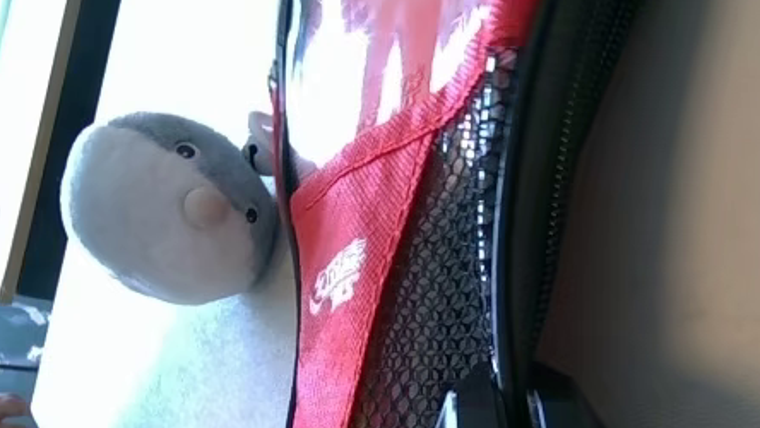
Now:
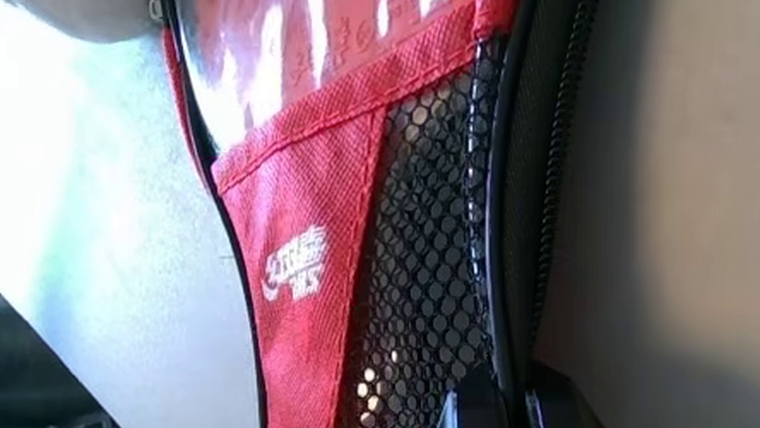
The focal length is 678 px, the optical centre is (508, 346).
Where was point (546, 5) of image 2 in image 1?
out of view
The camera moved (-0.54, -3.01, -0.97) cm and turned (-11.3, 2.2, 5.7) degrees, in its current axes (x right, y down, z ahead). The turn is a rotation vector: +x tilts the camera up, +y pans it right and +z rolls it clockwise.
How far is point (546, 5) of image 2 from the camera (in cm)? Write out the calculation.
In image 1: out of view, so can't triangulate
Estimated depth ≈ 11.9 cm
